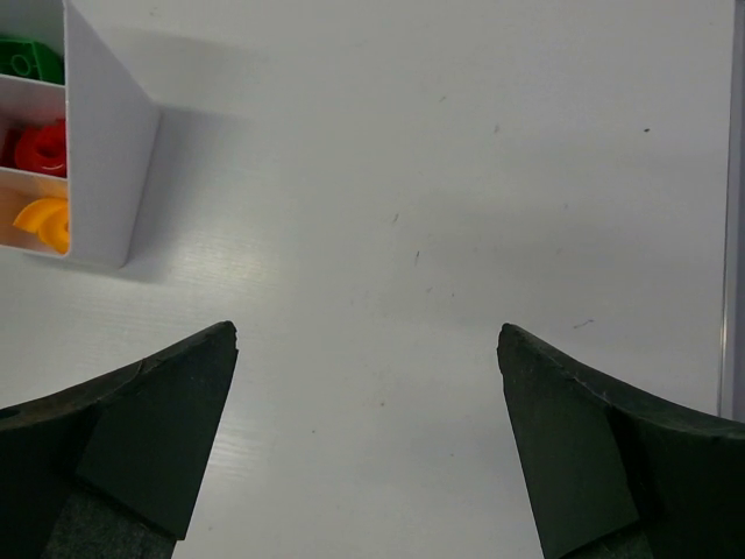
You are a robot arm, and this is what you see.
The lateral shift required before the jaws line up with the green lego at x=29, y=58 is 23.7 cm to the left.
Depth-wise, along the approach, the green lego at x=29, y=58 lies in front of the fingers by 22.8 cm.
